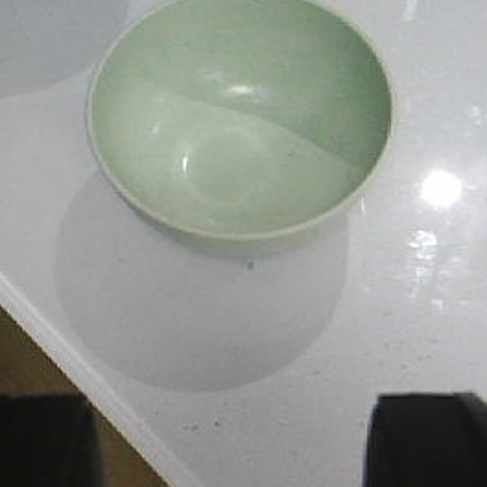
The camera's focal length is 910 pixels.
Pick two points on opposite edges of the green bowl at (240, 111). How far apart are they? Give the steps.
Actual size ≈ 12.7 cm
Edges: (122, 37), (357, 194)
Apparent size = √((357 − 122)² + (194 − 37)²) = 283 px
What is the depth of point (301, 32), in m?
0.43
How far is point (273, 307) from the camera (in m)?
0.41
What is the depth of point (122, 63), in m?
0.41
